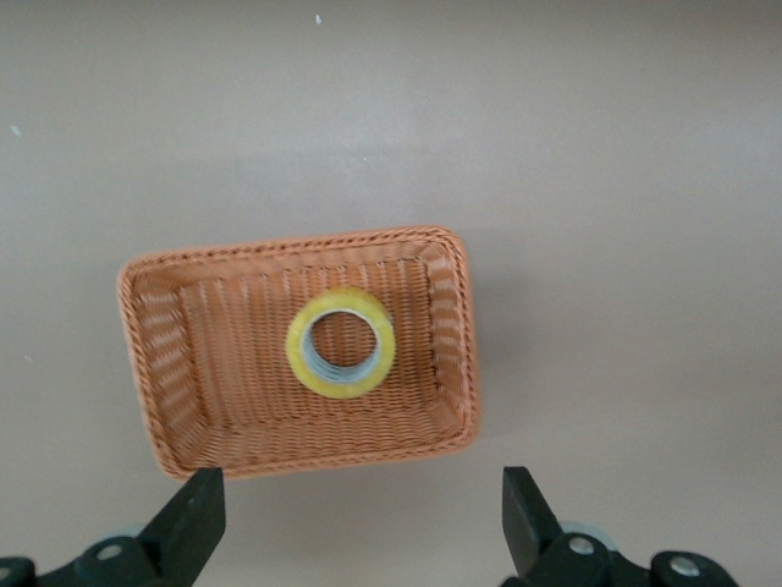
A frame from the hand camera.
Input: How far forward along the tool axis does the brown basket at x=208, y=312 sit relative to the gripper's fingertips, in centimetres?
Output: 36 centimetres forward.
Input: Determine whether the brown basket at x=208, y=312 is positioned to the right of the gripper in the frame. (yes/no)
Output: no
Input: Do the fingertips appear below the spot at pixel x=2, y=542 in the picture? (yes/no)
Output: No.
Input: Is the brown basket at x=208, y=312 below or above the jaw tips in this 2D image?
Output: Above.
